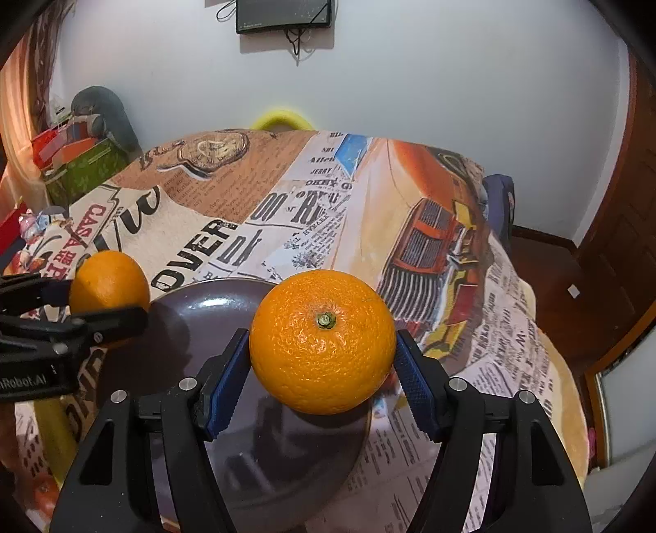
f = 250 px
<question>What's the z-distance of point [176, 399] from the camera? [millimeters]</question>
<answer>61</answer>
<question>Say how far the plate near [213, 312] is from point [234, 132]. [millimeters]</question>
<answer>395</answer>
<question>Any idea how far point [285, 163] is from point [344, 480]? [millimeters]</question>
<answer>401</answer>
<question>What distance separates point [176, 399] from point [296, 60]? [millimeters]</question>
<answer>1207</answer>
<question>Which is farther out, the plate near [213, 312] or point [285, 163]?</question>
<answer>point [285, 163]</answer>
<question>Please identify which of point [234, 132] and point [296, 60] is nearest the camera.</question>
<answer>point [234, 132]</answer>
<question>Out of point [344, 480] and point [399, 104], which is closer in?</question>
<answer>point [344, 480]</answer>
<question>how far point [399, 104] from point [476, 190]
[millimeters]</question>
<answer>772</answer>
